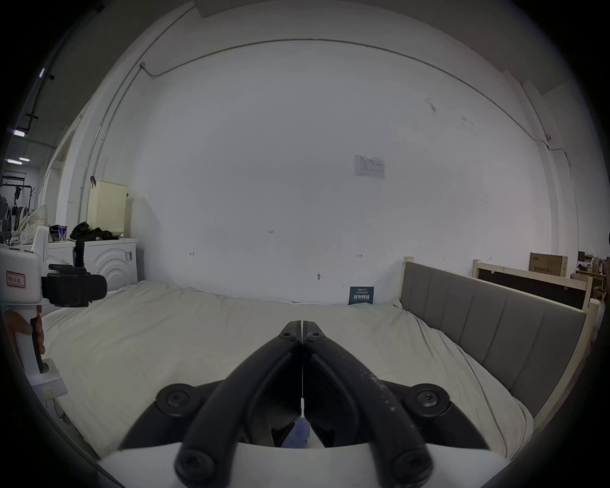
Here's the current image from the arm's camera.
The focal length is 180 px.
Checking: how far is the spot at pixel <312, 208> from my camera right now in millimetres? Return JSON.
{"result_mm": 1190}
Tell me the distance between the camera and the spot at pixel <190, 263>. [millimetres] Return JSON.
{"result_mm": 1227}
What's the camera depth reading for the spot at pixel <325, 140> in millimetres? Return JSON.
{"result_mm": 1162}
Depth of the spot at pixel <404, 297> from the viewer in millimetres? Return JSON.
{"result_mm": 1025}
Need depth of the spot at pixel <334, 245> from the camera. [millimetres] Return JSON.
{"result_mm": 1197}
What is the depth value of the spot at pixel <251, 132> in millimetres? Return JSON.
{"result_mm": 1168}
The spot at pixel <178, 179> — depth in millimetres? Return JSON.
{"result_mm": 1209}
